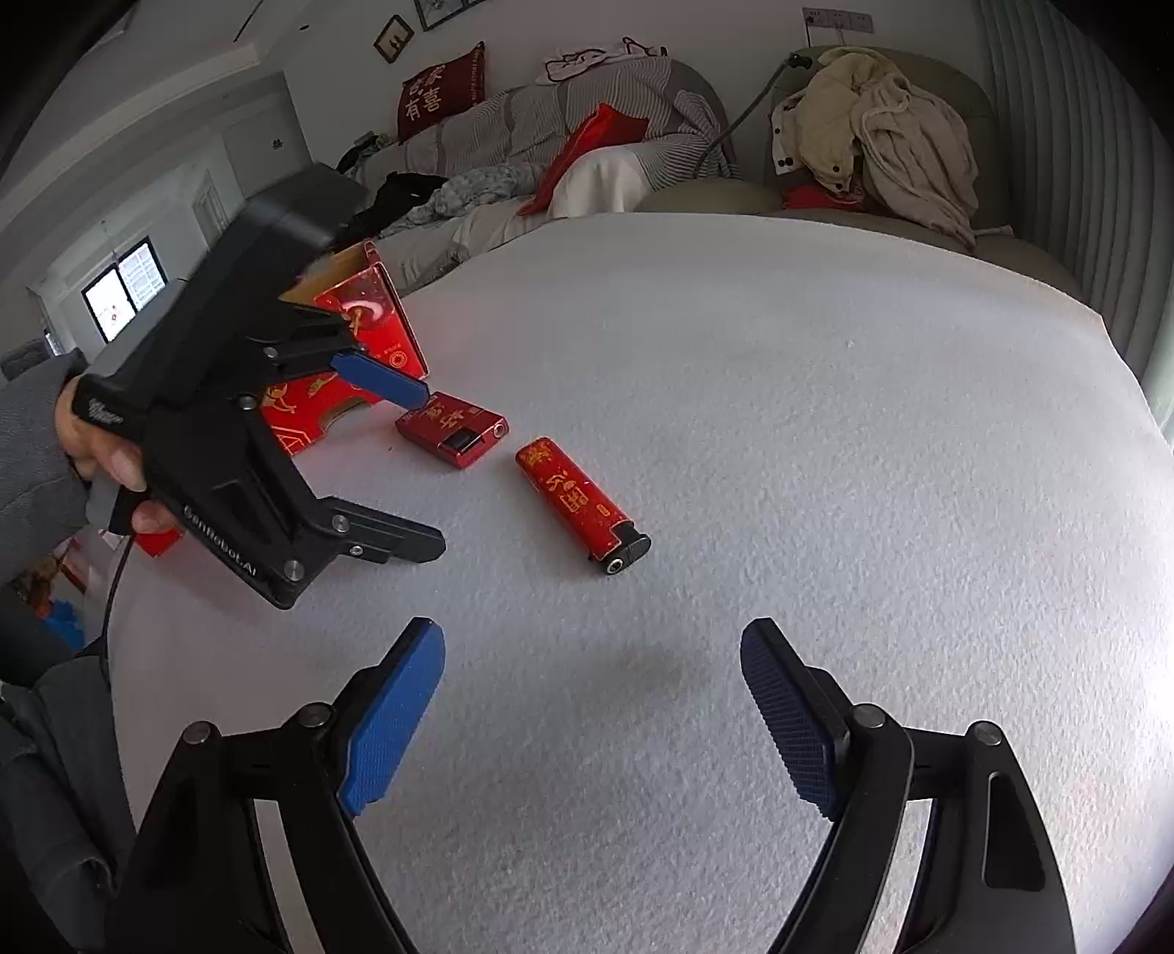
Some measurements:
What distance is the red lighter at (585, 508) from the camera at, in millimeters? ~161 mm.
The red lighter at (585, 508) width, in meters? ~0.017 m.
